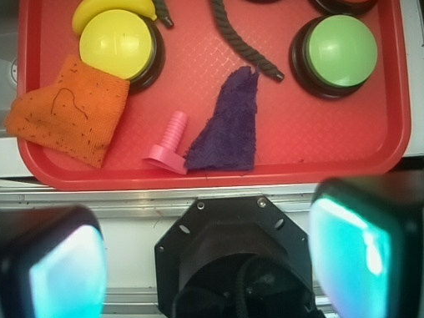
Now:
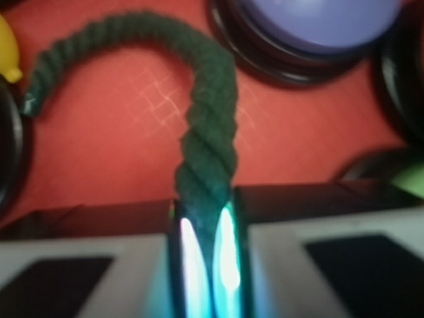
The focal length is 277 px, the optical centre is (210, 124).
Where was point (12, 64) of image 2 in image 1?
[153, 12]
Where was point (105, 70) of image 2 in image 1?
[186, 10]
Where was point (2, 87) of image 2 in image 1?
[150, 21]
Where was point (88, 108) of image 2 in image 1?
[183, 27]
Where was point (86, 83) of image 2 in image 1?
[180, 16]
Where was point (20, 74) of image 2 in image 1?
[155, 16]
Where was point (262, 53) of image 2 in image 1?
out of view
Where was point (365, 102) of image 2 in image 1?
[304, 3]
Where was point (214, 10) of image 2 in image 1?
out of view
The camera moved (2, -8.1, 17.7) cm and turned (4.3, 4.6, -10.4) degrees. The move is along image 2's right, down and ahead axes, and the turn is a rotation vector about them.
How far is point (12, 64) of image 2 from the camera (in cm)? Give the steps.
Same point in image 1: (153, 12)
Lens distortion: too large to triangulate
Depth ≈ 11.1 cm
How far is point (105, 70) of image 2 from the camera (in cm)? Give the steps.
Same point in image 1: (186, 10)
Lens distortion: small
Corrected for the turn = (186, 10) rotated by (-4.3, -4.6, 10.4) degrees = (183, 28)
Parallax in x = 183 - 105 = 78 px
Pixels from centre = 183 - 210 = -27 px
Depth = (focal length * move right - pixels from centre * move ahead) / parallax = (277 * 2 - (-27) * 17.7) / 78 = (554 - (-477.9)) / 78 = 1031.9 / 78 = 13.2 cm
